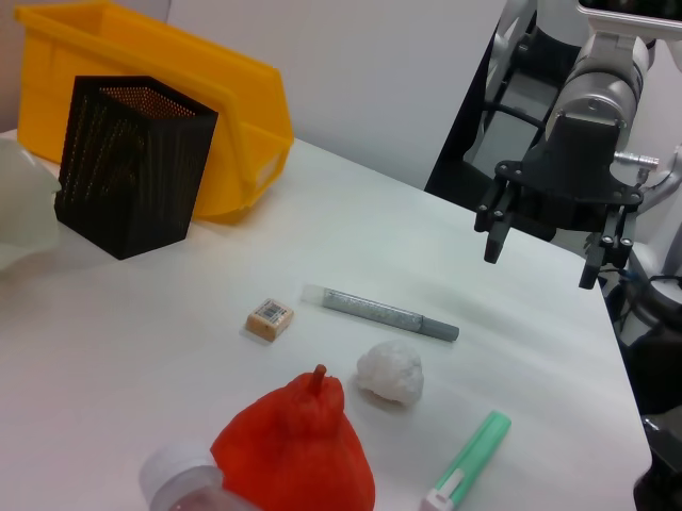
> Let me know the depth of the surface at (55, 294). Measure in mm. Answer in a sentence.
The surface at (55, 294) sits 410 mm from the camera.
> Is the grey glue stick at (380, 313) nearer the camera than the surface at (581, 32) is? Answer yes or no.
yes
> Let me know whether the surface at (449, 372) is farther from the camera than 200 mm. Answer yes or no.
yes
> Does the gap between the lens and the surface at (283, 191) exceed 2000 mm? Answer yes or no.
no
